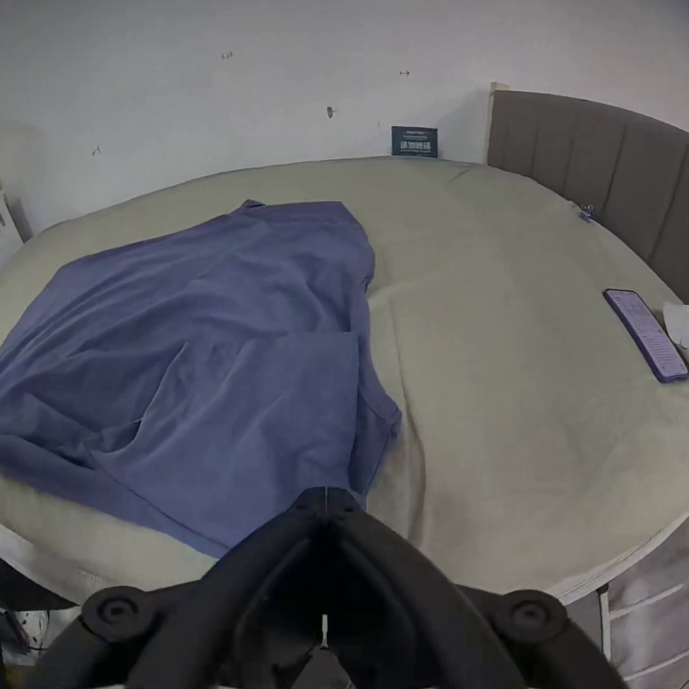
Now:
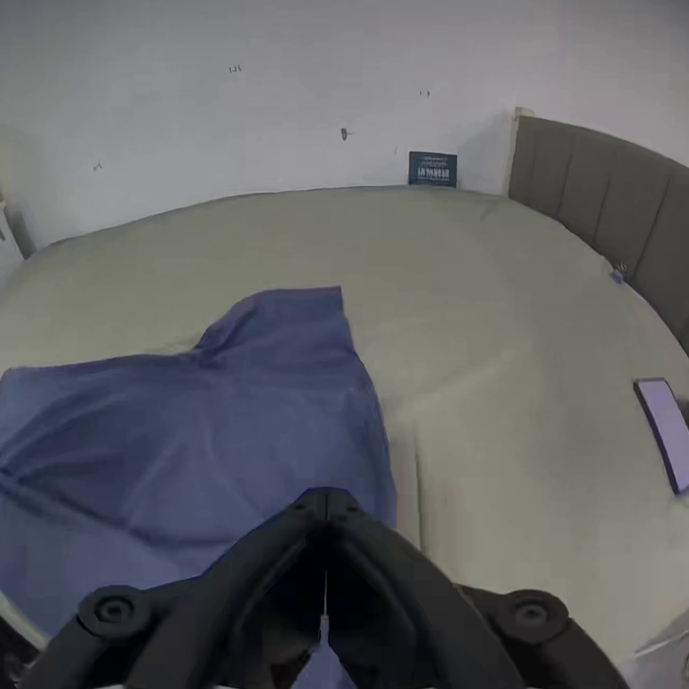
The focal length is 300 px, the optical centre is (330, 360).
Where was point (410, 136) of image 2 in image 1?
[392, 112]
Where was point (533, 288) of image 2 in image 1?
[502, 221]
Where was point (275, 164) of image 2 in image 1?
[265, 141]
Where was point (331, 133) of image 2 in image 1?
[316, 111]
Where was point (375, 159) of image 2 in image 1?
[359, 134]
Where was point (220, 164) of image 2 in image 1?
[213, 143]
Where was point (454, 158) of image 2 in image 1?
[434, 131]
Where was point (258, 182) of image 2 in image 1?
[249, 159]
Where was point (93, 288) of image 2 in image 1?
[96, 249]
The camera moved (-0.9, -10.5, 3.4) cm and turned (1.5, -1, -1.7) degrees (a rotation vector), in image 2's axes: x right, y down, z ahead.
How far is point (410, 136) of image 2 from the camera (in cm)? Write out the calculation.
In image 1: (392, 112)
Lens distortion: too large to triangulate
Estimated depth: about 79.7 cm
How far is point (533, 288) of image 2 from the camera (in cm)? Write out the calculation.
In image 1: (502, 221)
Lens distortion: too large to triangulate
Estimated depth: about 39.1 cm
